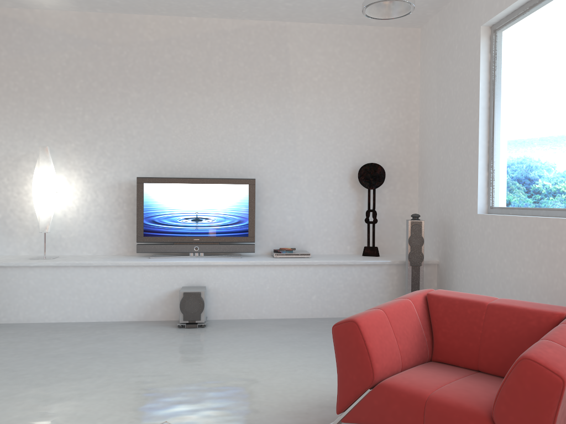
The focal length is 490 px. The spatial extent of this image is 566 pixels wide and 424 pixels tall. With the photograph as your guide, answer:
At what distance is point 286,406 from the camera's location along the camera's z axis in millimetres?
3119

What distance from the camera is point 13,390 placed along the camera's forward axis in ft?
10.9

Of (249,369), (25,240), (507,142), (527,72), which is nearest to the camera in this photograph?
(249,369)

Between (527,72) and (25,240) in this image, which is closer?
(527,72)

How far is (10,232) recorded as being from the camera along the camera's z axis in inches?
224

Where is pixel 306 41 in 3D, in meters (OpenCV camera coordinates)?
(0.29, -2.09, 6.02)

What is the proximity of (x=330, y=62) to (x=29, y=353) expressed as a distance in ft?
14.8

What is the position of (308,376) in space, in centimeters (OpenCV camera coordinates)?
(19, 123, 366)

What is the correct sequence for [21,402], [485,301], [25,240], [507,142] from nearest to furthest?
[485,301] → [21,402] → [507,142] → [25,240]

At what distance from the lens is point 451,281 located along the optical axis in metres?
5.28

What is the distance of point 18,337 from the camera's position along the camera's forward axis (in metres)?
4.63

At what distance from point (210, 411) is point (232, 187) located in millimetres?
3092

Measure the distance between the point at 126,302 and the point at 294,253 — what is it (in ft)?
6.36

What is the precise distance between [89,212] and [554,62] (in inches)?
195

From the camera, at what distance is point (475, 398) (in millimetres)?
2270

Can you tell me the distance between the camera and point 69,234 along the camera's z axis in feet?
18.9

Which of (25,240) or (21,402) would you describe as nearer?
(21,402)

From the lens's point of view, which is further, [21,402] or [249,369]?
[249,369]

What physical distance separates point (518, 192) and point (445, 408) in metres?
2.67

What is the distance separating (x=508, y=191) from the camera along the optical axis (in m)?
4.44

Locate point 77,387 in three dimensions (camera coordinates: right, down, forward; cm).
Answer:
(-143, 122, 340)

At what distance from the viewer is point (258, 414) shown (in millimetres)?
2995

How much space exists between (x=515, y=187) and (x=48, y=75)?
5.15m
